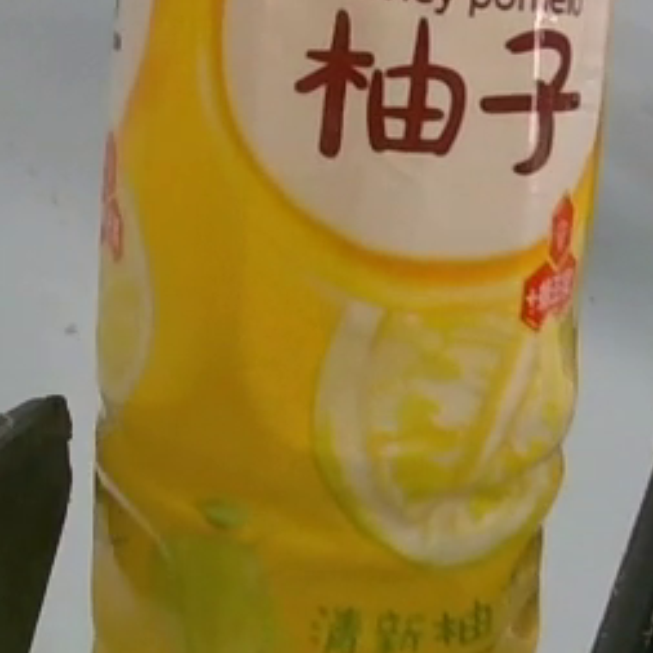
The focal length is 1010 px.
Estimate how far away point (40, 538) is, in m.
0.14
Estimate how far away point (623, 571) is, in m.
0.43
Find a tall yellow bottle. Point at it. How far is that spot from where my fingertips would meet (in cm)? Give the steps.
Where the fingertips would meet: pixel (362, 414), depth ~ 14.9 cm
Tall yellow bottle: pixel (362, 42), depth ~ 10.5 cm
Ahead = object depth - fingertip depth = 10.5 - 14.9 = -4.4 cm
Right of the fingertips ~ 0.1 cm
Down from the fingertips ~ -4.4 cm
Total distance = sqrt(ahead**2 + right**2 + down**2) = sqrt((-4.4)**2 + 0.1**2 + (-4.4)**2) = 6.2 cm
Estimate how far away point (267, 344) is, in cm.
11.1
